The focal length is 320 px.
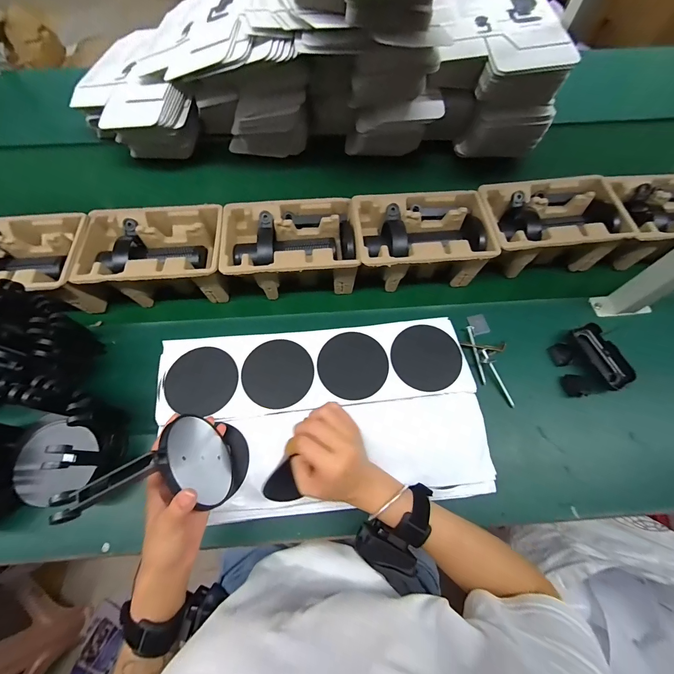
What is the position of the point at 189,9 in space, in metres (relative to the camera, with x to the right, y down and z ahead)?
(-0.344, -0.761, 0.750)

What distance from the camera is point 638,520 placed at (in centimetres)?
65.1

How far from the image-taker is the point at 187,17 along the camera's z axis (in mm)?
740

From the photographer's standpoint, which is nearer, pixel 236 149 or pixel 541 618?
pixel 541 618

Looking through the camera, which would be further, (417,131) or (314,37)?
(417,131)

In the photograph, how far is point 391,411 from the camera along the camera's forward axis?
42.2 cm

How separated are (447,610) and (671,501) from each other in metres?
0.39

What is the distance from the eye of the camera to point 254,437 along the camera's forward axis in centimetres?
40.7

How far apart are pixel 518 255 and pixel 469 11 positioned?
591mm

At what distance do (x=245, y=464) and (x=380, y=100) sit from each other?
0.71 meters

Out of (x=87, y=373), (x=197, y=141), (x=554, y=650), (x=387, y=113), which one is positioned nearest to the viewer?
(x=554, y=650)

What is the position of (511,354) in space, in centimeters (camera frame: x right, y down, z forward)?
(29.0, 2.8, 53.6)

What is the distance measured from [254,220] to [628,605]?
1.01 metres

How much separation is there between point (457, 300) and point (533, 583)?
0.45 m

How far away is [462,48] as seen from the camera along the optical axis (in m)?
0.64

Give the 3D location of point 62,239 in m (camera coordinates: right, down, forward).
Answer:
(-0.449, -0.159, 0.526)

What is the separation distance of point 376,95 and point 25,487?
33.53 inches

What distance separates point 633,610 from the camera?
616mm

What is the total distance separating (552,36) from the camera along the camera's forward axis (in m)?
0.62

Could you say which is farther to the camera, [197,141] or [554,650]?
[197,141]

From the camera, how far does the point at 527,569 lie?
0.35 metres

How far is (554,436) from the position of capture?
47.5cm

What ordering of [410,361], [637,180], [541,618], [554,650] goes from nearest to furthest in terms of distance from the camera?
[554,650], [541,618], [410,361], [637,180]
